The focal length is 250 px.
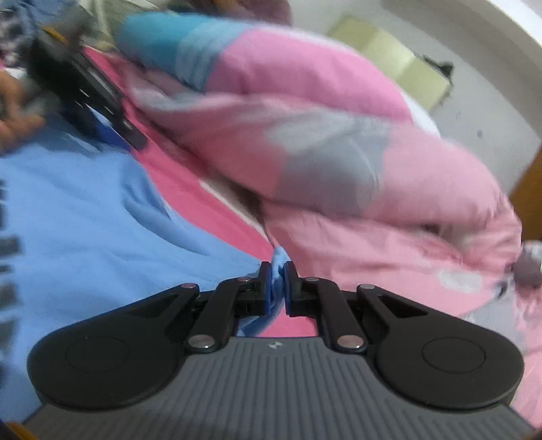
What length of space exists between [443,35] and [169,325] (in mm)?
3049

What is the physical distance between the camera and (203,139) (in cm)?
36.7

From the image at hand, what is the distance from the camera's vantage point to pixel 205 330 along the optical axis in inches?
2.41

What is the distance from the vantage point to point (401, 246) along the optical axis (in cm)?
31.7

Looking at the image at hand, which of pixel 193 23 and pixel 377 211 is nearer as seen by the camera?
pixel 377 211

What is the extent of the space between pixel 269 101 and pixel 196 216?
0.640 ft

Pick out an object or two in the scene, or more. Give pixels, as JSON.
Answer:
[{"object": "light blue garment", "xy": [85, 210]}]

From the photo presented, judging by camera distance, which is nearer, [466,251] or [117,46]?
[466,251]

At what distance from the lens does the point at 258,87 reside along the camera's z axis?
36.4 centimetres

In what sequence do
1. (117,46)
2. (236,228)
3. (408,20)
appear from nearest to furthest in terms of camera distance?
1. (236,228)
2. (117,46)
3. (408,20)

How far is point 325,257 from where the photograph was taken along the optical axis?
1.041 feet

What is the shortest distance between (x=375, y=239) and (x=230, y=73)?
0.33m

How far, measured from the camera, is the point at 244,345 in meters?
0.06

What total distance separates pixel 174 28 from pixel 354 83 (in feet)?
1.21

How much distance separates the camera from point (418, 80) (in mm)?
1516

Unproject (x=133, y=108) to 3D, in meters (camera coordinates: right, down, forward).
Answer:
(-0.250, -0.179, 0.372)

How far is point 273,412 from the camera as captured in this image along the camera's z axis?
36mm

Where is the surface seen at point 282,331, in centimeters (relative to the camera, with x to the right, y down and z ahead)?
(0.6, 11.0, 20.9)
